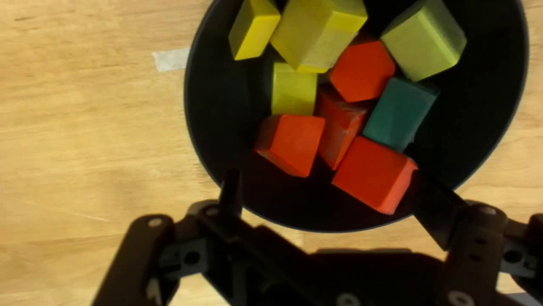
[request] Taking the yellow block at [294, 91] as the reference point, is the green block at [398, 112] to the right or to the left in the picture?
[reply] right
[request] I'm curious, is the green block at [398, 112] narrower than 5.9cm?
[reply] yes
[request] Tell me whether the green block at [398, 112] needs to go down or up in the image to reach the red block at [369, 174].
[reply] down
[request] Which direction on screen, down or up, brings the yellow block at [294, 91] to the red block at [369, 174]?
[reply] down
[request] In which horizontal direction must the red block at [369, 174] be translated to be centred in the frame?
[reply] left
